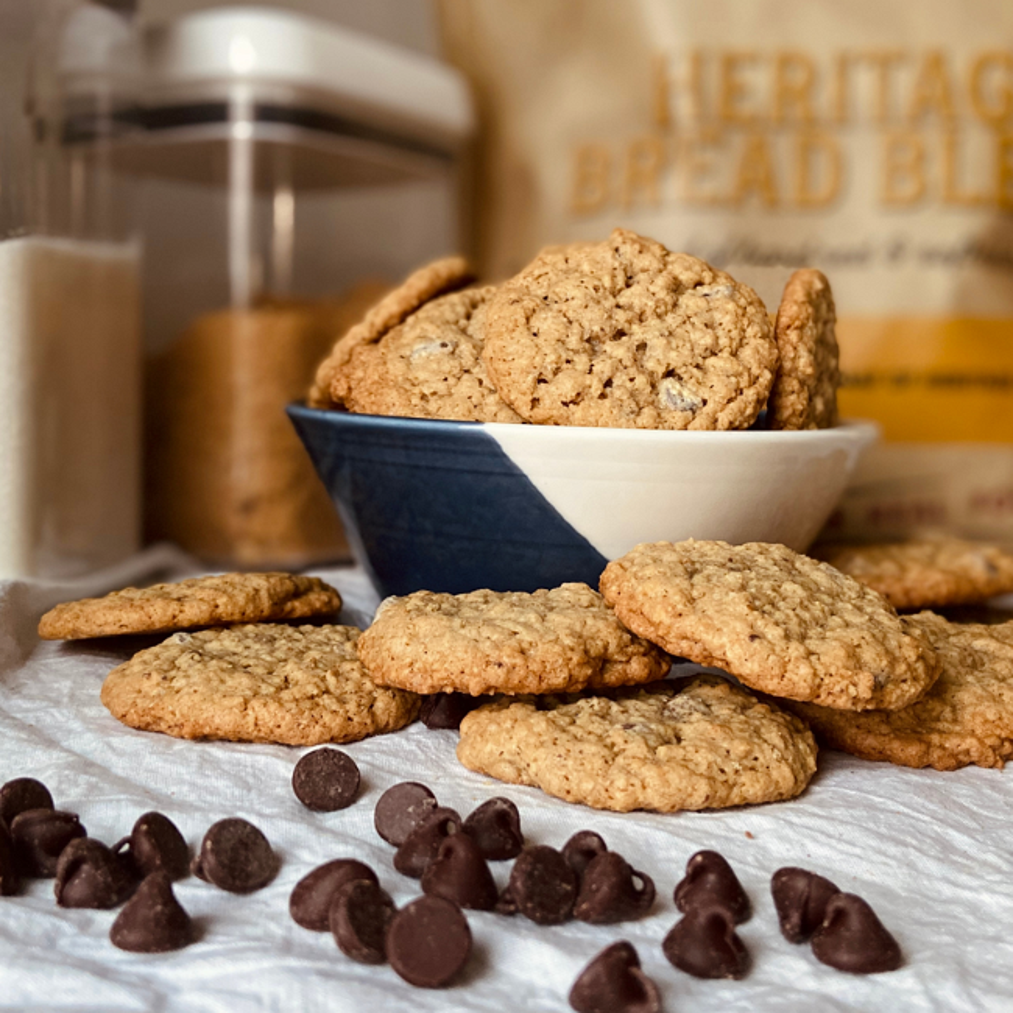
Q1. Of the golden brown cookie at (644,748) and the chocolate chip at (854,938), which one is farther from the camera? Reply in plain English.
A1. Seen from the camera, of the chocolate chip at (854,938) and the golden brown cookie at (644,748) the further one is the golden brown cookie.

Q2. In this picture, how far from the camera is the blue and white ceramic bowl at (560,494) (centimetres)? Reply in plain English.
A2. The z-distance from the camera to the blue and white ceramic bowl at (560,494) is 41.5 centimetres.

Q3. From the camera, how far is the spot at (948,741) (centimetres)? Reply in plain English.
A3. The spot at (948,741) has a depth from the camera of 39.0 centimetres.

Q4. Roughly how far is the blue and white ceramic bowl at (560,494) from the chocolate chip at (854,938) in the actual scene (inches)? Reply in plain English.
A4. Between the blue and white ceramic bowl at (560,494) and the chocolate chip at (854,938), the distance is 5.5 inches.

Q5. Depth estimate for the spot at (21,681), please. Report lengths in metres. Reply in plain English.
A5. The spot at (21,681) has a depth from the camera of 0.421 metres.

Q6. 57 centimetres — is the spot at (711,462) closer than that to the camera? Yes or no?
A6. Yes

